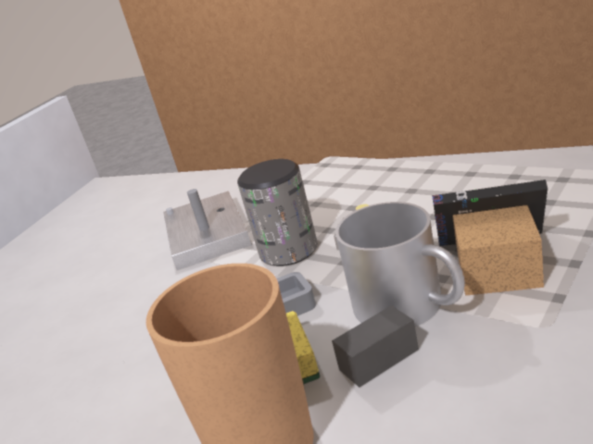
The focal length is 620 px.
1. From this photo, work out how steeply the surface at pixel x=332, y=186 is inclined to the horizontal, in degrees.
0
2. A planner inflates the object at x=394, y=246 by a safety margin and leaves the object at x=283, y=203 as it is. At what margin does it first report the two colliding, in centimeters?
10.1
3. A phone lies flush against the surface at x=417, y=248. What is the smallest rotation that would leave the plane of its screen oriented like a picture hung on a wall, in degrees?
1
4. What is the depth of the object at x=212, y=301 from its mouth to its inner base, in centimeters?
13.9
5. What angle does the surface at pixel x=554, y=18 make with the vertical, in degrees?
0
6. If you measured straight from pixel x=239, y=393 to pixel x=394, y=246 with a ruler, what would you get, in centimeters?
20.2
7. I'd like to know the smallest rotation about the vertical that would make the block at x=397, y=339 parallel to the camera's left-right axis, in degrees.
31
